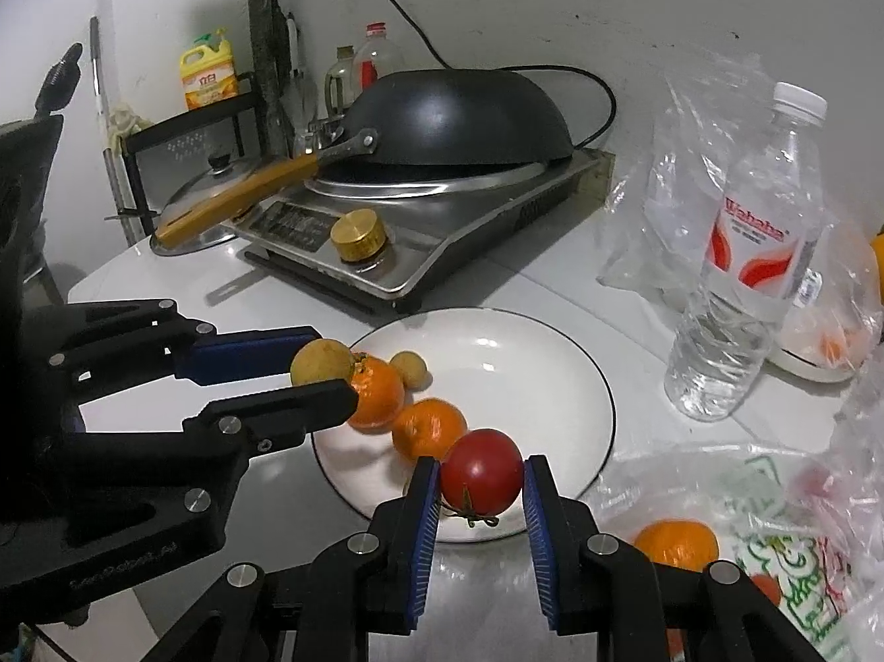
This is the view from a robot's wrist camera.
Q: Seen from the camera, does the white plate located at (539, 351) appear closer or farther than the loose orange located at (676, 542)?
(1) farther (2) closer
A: 1
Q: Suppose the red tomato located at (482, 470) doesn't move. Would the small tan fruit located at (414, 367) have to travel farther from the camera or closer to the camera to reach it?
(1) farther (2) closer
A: 2
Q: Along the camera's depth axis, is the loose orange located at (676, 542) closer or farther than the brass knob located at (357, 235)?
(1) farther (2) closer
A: 2
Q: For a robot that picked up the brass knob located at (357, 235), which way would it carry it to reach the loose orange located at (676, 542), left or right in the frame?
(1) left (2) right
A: 2
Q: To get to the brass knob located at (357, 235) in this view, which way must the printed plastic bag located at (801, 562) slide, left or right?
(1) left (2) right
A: 1
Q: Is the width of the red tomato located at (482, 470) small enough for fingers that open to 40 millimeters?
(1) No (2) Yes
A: 2
